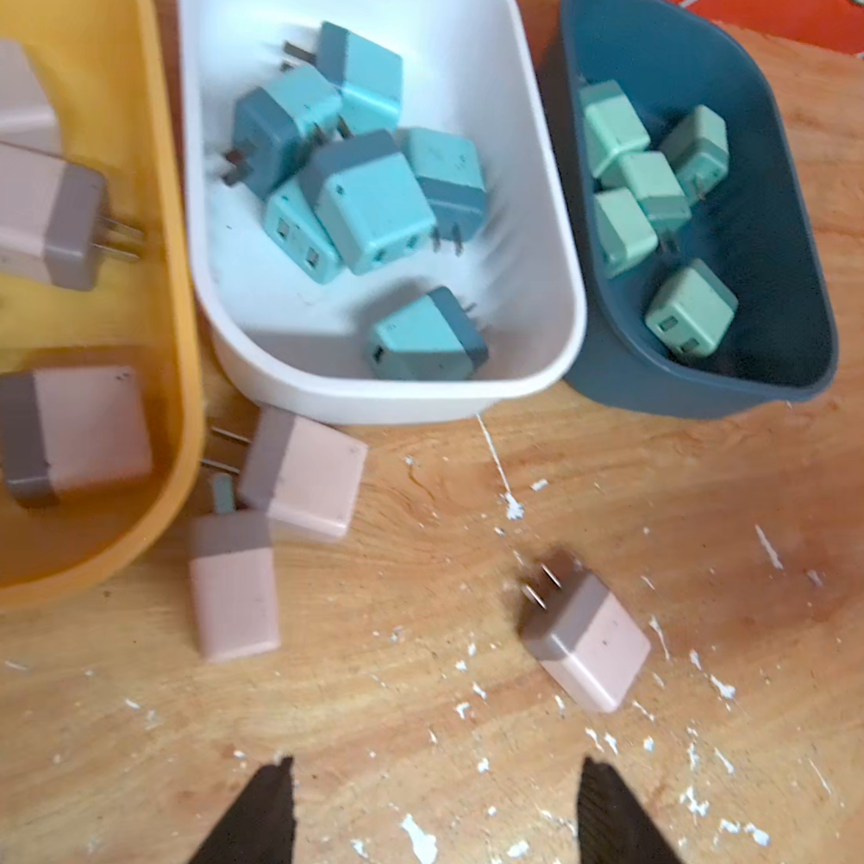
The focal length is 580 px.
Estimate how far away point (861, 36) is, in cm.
58.5
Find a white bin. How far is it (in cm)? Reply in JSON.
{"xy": [439, 9], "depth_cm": 31.8}
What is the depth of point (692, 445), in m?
0.35
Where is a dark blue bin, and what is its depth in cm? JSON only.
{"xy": [629, 38], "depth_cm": 36.2}
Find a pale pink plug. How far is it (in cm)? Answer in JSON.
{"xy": [583, 638], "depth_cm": 25.2}
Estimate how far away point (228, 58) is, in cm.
29.7
